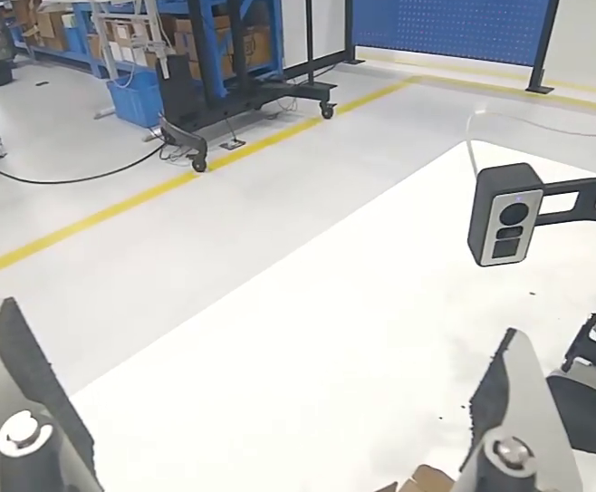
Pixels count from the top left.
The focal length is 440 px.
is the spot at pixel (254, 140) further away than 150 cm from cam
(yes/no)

Yes

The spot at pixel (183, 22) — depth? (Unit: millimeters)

Around 2768 mm

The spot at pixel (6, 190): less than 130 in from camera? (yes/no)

Yes

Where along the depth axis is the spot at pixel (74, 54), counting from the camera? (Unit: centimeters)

Around 430.0 cm

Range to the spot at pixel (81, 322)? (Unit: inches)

Around 53.8 in

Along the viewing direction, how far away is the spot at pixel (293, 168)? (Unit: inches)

Around 87.8 in

